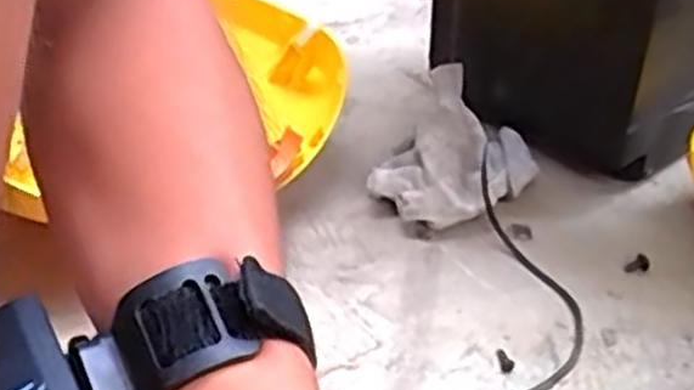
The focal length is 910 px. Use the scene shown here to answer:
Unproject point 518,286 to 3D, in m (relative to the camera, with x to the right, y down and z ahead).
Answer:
(0.112, 0.060, 0.588)

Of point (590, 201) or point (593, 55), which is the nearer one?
point (593, 55)

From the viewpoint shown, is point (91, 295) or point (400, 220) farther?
point (400, 220)

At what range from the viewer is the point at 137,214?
29.4cm

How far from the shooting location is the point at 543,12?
610 mm

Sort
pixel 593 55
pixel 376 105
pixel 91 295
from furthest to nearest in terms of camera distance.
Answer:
pixel 376 105
pixel 593 55
pixel 91 295

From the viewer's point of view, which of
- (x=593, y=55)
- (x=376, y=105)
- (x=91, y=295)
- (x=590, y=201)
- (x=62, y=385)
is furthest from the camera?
(x=376, y=105)

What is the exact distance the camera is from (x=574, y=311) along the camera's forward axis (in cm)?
56.4

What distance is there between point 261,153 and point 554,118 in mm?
379

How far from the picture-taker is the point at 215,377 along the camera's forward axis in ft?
0.861

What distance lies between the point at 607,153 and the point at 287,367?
418 mm

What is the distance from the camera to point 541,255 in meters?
0.607

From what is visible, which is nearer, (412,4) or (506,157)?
(506,157)

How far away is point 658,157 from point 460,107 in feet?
0.485

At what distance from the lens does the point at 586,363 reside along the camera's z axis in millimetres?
534

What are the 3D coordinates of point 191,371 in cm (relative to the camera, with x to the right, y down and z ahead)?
(-4.5, 5.1, 26.1)

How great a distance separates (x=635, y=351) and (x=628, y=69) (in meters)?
0.181

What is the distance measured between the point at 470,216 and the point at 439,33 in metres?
0.157

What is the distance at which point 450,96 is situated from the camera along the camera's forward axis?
2.149ft

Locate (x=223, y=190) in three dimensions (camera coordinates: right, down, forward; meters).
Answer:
(-0.040, -0.001, 0.297)

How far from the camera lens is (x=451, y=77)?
2.147 feet

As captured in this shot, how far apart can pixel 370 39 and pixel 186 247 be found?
0.580 meters

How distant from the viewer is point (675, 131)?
63.8 centimetres
